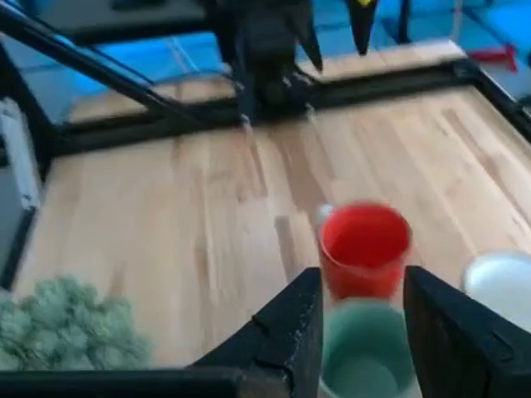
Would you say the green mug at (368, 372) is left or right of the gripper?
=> Right.
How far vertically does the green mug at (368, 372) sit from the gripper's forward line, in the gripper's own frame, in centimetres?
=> Nudge it 22.5 centimetres down.
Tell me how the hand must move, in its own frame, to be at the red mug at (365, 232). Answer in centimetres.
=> You'd move 2.7 centimetres right, 10.7 centimetres down and 28.4 centimetres forward.
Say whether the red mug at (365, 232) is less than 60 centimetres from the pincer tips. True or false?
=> True
